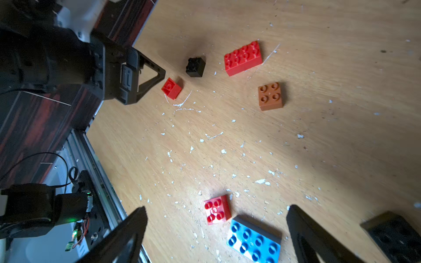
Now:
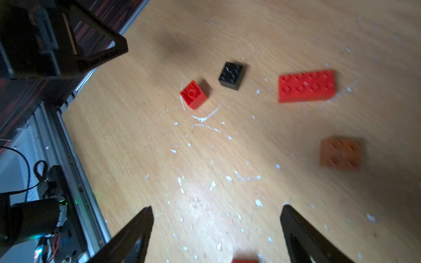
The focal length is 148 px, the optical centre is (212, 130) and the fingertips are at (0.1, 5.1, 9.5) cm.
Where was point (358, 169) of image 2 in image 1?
[280, 100]
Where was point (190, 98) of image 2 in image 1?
[168, 90]
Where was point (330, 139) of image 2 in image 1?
[259, 86]
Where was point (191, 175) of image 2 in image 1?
[176, 147]
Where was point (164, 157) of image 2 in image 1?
[157, 140]
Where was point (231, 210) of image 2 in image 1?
[205, 163]
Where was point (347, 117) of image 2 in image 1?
[275, 70]
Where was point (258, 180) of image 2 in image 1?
[221, 135]
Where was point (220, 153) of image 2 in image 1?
[194, 124]
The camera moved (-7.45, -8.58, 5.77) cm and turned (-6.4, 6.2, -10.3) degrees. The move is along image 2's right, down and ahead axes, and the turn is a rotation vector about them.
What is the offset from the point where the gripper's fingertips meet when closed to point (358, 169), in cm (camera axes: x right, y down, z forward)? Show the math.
In image 1: (280, 100)
Lens distortion: small
With the camera's turn undone = (280, 100) rotated by (6.4, -6.2, 10.3) degrees = (268, 95)
Shift in x = 268 - 358 = -90 px
Pixels from centre = 268 - 212 = 56 px
Depth = (focal length * move right - pixels from centre * move ahead) / shift = (148 * (-7.45) - 56 * 5.77) / (-90) = (-1102.6 - 323.12) / (-90) = -1425.72 / (-90) = 15.8 cm
Right of the camera ~ 15.6 cm
Down from the camera ~ 4.0 cm
Offset = (right, down, depth) - fingertips = (15.6, 4.0, 15.8) - (0.1, 5.1, 9.5) = (15.5, -1.1, 6.3) cm
If I closed now, would that point be between the fingertips? no
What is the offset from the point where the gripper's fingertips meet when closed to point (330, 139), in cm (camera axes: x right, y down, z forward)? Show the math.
In image 1: (259, 86)
Lens distortion: small
With the camera's turn undone = (259, 86) rotated by (6.4, -6.2, 10.3) degrees = (252, 77)
Shift in x = 252 - 330 = -78 px
Pixels from centre = 252 - 212 = 40 px
Depth = (focal length * move right - pixels from centre * move ahead) / shift = (148 * (-7.45) - 40 * 5.77) / (-78) = (-1102.6 - 230.8) / (-78) = -1333.4 / (-78) = 17.1 cm
Right of the camera = (x - centre x) * depth / focal length = (330 - 212) * 17.1 / 148 = 13.6 cm
Down from the camera = (y - centre y) * depth / focal length = (139 - 130) * 17.1 / 148 = 1.0 cm
Offset = (right, down, depth) - fingertips = (13.6, 1.0, 17.1) - (0.1, 5.1, 9.5) = (13.5, -4.1, 7.6) cm
If I closed now, would that point be between the fingertips? no
